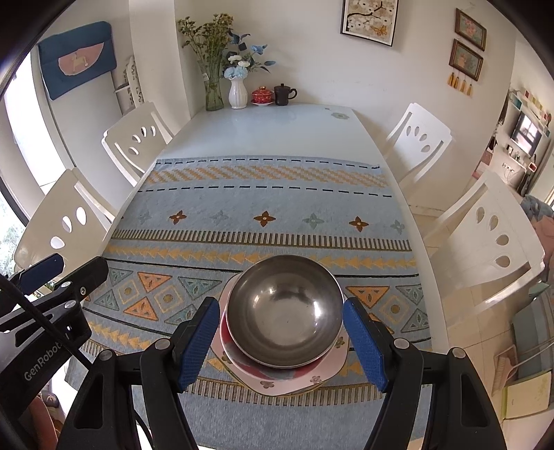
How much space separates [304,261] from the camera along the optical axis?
228mm

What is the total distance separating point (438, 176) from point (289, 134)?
1.237 m

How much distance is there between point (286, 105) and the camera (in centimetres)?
89.4

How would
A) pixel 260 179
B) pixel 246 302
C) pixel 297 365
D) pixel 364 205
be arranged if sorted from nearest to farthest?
pixel 297 365 < pixel 246 302 < pixel 364 205 < pixel 260 179

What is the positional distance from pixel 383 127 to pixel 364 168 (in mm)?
696

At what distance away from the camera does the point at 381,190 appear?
51.1cm

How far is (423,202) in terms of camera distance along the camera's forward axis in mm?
1415

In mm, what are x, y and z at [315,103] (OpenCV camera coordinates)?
(189, -743, 925)

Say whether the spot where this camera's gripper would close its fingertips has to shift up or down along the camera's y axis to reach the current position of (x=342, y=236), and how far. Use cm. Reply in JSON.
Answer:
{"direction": "up", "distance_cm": 5.6}

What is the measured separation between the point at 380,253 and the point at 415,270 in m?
0.087

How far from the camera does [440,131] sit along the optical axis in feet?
1.821

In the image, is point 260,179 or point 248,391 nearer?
point 248,391

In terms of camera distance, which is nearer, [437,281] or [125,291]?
[125,291]

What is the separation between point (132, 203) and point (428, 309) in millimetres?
751

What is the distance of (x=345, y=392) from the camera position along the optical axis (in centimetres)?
25.3

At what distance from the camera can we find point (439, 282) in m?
0.594

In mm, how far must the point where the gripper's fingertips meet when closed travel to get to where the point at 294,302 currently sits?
107

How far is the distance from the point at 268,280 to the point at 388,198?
42.5 cm

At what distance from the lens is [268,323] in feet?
0.750

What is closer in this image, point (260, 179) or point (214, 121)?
point (260, 179)

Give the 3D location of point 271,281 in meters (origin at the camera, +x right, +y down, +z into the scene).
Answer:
(-0.009, 0.039, 0.234)

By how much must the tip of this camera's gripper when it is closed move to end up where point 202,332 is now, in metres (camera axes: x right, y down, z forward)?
(-0.038, 0.005, -0.037)

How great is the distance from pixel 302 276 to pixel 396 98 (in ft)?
3.879

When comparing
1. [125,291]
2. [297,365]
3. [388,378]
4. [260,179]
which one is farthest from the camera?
[260,179]

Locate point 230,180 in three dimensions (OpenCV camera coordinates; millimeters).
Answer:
(-127, -167, 521)

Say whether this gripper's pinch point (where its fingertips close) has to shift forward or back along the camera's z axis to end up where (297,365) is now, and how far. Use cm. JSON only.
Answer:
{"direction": "forward", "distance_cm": 4.8}

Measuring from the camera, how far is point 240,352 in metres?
0.202
